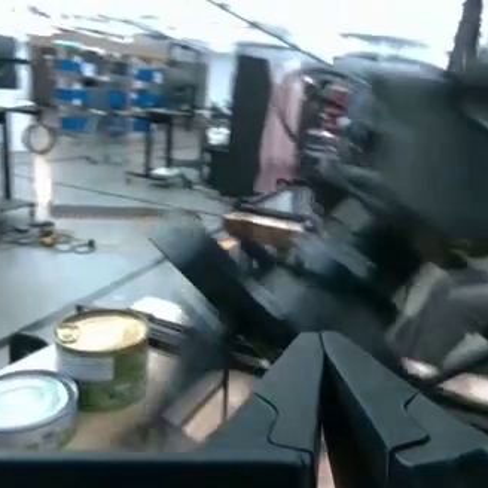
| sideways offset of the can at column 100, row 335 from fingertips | Left 17.6 cm |
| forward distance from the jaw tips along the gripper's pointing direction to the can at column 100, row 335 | 29.9 cm |
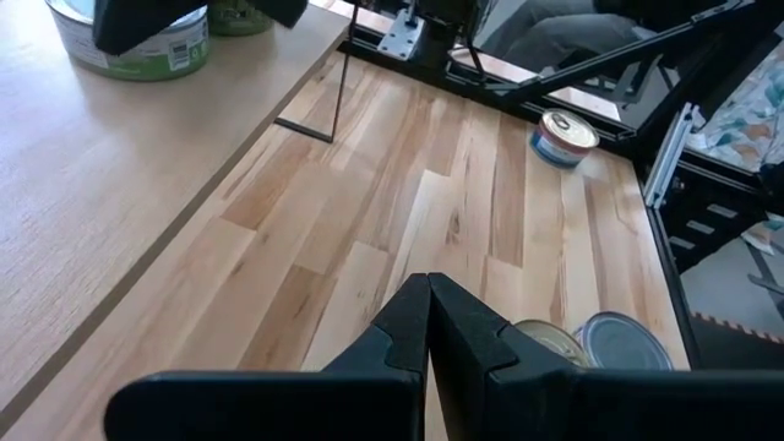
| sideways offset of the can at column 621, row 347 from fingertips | Right 19.2 cm |
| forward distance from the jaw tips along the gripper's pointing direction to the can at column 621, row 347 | 19.7 cm |
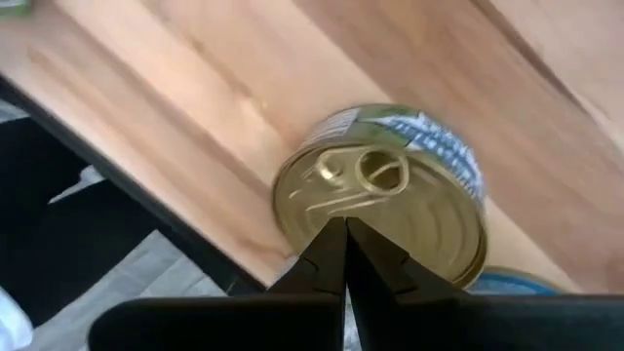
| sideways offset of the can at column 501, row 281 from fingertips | Right 8.0 cm |
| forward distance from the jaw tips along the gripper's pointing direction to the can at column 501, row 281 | 3.1 cm |
